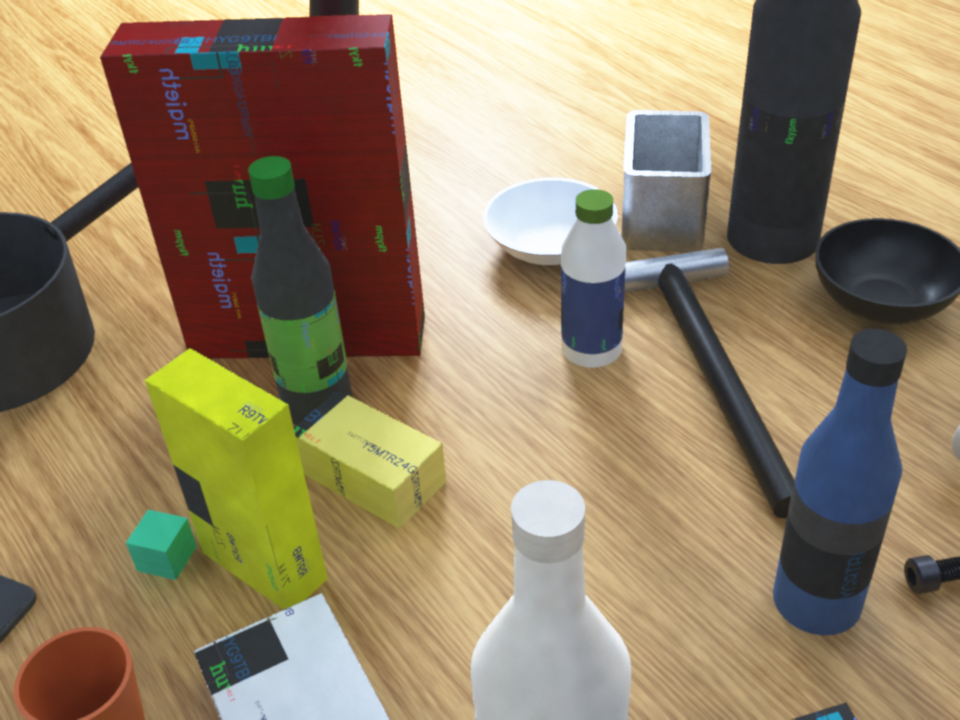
Q: From the viewpoint of this shot, is the hammer seen at x=716, y=362 under 49 cm away?
A: No.
Q: whats closer to the camera the spot at pixel x=458, y=493 or the bowl seen at x=535, y=218
A: The spot at pixel x=458, y=493.
Q: Depth to the cube seen at x=161, y=544, please. Measure in cm.
A: 80.2 cm.
Q: For this image, is the box seen at x=245, y=114 less than 100 cm away from the camera?
A: Yes.
Q: What's the 3D distance the spot at pixel x=378, y=280 to the box seen at x=245, y=114, in cm?
A: 17.7 cm.
Q: distance from camera to the spot at pixel x=410, y=158, in cm?
A: 123.5 cm.
